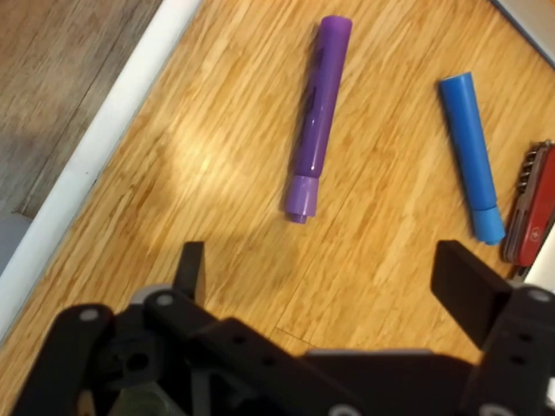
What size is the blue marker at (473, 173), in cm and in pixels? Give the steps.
Actual size ≈ 12.1 cm
Edge pixels: (453, 76), (489, 245)
Size in pixels = sqrt((489 - 453)^2 + (245 - 76)^2) = 173 px
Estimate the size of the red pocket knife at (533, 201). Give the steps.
Actual size ≈ 9.5 cm
Edge pixels: (514, 267), (551, 140)
Size in pixels = sqrt((551 - 514)^2 + (267 - 140)^2) = 132 px
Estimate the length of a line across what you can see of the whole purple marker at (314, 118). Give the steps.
Actual size ≈ 1.7 cm
Edge pixels: (303, 116), (332, 122)
Size in pixels = sqrt((332 - 303)^2 + (122 - 116)^2) = 30 px
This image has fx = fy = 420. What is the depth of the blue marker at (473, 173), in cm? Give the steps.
Distance from the camera = focal length * actual size / size in pixels = 420 * 12.1 / 173 = 29.4 cm
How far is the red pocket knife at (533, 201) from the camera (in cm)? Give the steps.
Distance from the camera = focal length * actual size / size in pixels = 420 * 9.5 / 132 = 30.2 cm
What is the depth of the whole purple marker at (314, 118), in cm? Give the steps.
Distance from the camera = focal length * actual size / size in pixels = 420 * 1.7 / 30 = 23.8 cm
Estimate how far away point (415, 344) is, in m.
0.302
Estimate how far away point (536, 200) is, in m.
0.306
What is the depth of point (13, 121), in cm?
91.7
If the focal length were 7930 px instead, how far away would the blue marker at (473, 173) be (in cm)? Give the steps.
Distance from the camera = focal length * actual size / size in pixels = 7930 * 12.1 / 173 = 554.6 cm
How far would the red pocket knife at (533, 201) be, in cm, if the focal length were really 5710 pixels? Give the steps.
Distance from the camera = focal length * actual size / size in pixels = 5710 * 9.5 / 132 = 410.9 cm
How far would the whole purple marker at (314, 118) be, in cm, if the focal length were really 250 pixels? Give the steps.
Distance from the camera = focal length * actual size / size in pixels = 250 * 1.7 / 30 = 14.2 cm
